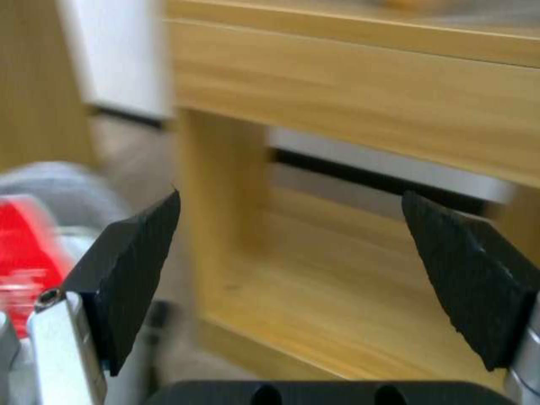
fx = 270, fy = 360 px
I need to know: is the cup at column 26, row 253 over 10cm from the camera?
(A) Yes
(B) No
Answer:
(A)
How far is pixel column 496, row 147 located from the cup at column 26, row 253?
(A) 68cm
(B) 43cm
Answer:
(B)
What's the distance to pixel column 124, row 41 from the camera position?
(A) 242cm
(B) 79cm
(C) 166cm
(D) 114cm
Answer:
(D)
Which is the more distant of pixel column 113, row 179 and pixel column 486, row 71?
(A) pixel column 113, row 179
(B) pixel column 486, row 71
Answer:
(A)
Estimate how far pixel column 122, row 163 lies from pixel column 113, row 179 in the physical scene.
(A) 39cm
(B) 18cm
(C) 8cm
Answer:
(C)
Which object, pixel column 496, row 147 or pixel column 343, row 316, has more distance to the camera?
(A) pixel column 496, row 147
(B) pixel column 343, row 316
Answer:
(B)
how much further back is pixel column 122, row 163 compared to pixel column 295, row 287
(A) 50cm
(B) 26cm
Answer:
(A)
